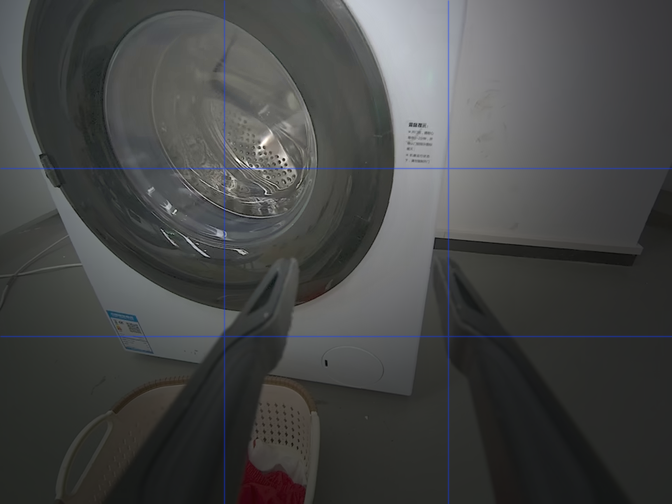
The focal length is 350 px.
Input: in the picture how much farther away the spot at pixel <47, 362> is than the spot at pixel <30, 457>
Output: 189 mm
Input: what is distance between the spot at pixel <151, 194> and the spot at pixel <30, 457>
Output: 516 mm
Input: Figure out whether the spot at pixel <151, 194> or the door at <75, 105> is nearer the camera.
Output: the door at <75, 105>
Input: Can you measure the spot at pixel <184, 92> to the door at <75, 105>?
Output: 139 mm
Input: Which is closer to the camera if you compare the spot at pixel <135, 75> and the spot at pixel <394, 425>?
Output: the spot at pixel <135, 75>
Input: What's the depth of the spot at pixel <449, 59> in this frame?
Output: 347 mm
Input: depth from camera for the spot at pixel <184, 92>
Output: 481 mm
